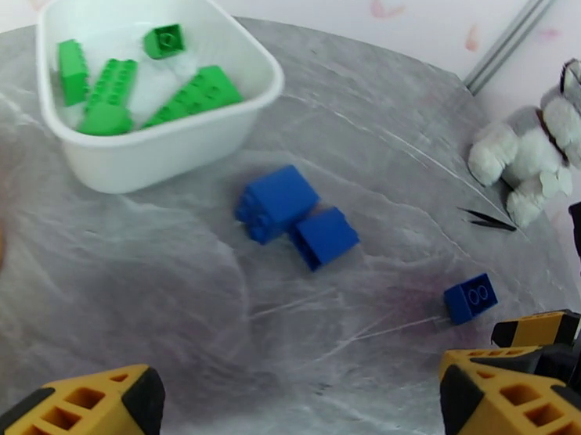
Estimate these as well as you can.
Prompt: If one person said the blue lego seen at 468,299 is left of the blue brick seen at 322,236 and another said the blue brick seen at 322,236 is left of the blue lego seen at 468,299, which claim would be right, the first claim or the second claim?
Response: the second claim

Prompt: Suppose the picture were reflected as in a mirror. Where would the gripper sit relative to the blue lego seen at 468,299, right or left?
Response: right

